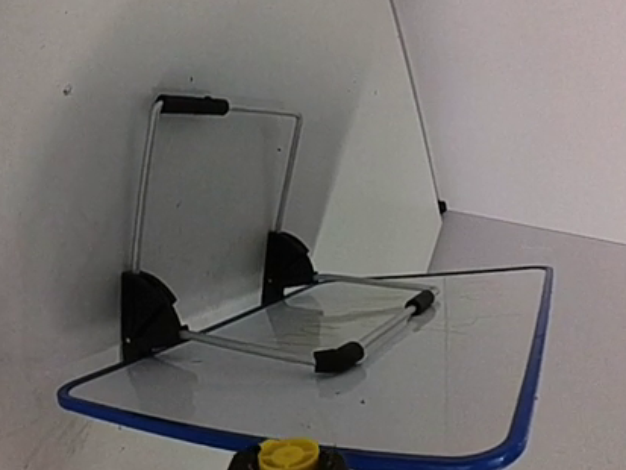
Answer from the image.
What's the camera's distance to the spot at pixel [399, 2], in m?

0.617 m

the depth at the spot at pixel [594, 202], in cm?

82.0 cm

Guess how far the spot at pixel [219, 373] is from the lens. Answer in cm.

23.4 cm

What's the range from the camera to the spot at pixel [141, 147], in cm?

27.4 cm

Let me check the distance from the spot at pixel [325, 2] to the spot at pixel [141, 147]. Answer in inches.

9.6 in

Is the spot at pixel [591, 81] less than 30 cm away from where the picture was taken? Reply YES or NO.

NO

